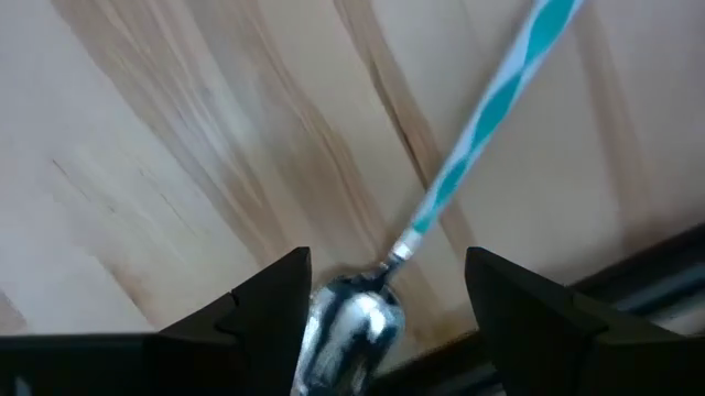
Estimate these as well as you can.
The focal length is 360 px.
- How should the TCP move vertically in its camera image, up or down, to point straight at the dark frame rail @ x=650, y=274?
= down
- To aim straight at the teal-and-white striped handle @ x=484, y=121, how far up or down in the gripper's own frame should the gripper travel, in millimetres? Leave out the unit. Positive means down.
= -37
